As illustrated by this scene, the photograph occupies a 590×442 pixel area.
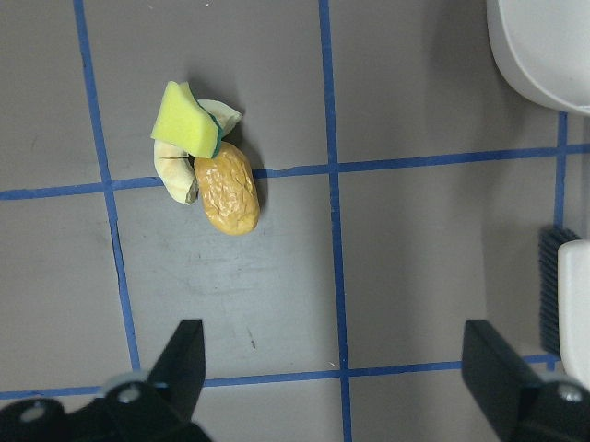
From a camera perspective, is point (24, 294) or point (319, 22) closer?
point (319, 22)

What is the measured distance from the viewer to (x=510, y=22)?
1.382 feet

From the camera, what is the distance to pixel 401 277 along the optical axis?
463 millimetres

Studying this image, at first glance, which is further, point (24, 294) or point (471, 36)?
point (24, 294)

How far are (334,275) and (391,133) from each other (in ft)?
0.53

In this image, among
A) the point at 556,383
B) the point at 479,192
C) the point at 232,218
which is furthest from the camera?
the point at 479,192

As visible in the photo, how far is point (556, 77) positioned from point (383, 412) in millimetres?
403

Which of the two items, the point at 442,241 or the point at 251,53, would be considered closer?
the point at 251,53

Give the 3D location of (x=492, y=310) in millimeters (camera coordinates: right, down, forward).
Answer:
(212, 100, 467)

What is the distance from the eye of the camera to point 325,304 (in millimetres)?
467

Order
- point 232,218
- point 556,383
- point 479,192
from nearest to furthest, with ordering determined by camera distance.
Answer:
point 556,383
point 232,218
point 479,192

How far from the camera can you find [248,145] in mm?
442

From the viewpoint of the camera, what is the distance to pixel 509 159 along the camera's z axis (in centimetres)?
44.5

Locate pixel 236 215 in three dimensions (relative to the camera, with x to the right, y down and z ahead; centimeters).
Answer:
(-5.9, -0.4, 40.5)

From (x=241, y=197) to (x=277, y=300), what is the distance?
131mm

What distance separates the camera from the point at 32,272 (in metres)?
0.46

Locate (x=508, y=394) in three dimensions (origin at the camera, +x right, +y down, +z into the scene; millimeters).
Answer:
(53, 44, 107)

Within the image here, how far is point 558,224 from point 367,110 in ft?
0.78

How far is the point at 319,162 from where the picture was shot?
0.45 m

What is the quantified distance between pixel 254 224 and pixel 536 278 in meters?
0.31

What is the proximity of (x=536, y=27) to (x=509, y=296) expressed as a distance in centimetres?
28.0

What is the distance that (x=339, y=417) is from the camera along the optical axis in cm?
48.4

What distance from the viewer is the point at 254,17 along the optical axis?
0.42 meters
